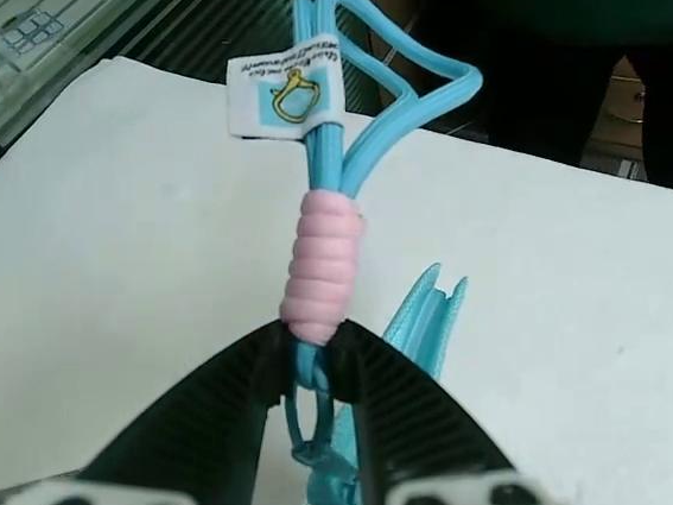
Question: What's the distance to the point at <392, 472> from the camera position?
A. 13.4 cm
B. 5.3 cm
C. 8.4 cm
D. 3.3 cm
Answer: C. 8.4 cm

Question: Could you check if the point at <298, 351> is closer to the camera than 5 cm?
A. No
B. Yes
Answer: A. No

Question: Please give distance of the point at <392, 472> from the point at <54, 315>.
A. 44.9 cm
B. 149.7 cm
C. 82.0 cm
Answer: A. 44.9 cm

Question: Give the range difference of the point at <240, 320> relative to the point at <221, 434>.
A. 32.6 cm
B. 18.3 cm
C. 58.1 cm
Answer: A. 32.6 cm

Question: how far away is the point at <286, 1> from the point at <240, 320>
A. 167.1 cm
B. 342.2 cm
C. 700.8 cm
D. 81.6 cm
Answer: D. 81.6 cm

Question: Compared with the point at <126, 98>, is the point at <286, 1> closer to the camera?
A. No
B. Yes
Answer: A. No

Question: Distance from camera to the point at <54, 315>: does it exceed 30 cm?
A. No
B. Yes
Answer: B. Yes

